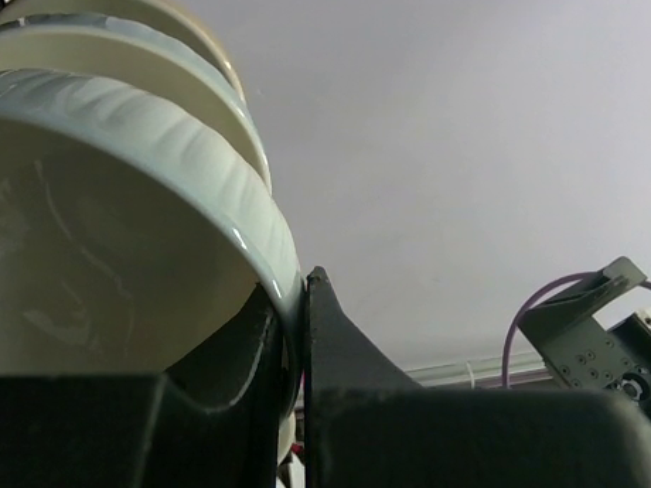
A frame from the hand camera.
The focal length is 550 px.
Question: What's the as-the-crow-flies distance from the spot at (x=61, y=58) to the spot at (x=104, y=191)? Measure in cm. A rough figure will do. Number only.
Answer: 4

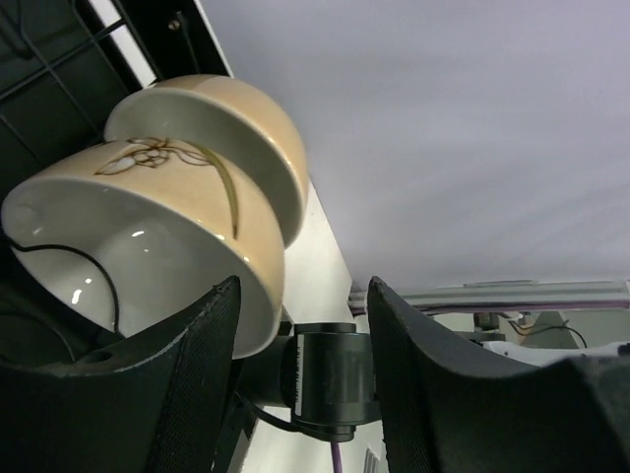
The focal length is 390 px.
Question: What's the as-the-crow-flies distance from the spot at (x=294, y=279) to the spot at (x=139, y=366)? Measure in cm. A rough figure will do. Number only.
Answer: 43

